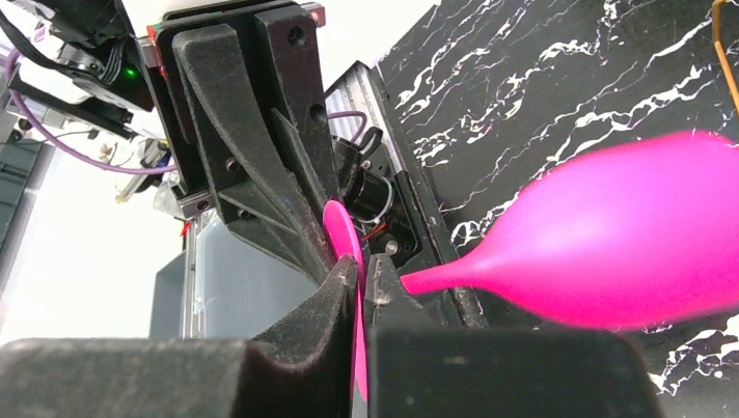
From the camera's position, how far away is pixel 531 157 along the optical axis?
46.4 centimetres

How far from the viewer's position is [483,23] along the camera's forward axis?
589 millimetres

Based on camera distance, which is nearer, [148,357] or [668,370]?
[148,357]

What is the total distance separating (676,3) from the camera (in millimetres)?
407

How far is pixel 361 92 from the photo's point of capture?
744 millimetres

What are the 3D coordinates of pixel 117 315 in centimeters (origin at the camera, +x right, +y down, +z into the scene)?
(-115.8, 49.2, 210.6)

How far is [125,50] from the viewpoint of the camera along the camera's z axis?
276mm

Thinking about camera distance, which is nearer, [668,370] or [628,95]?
[668,370]

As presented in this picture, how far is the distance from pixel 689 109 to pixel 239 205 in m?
0.377

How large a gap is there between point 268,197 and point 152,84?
6.5cm

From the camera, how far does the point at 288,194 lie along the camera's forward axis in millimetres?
187

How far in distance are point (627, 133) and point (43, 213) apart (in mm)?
2469

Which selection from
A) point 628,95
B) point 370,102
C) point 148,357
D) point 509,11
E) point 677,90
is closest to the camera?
point 148,357

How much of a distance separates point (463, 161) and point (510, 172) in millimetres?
68

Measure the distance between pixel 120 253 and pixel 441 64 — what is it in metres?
2.124

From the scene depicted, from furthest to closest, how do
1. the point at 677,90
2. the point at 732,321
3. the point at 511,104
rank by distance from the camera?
the point at 511,104 > the point at 677,90 > the point at 732,321

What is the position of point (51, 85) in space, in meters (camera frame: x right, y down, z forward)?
(-0.302, -0.118, 0.436)

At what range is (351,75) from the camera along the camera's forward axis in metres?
0.787

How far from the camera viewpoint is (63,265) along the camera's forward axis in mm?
2069

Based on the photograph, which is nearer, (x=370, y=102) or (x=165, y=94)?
(x=165, y=94)

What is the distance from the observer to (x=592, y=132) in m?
0.424

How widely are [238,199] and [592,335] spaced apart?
19.2 centimetres

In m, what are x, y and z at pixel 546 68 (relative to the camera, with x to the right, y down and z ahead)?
(0.196, -0.155, 0.489)
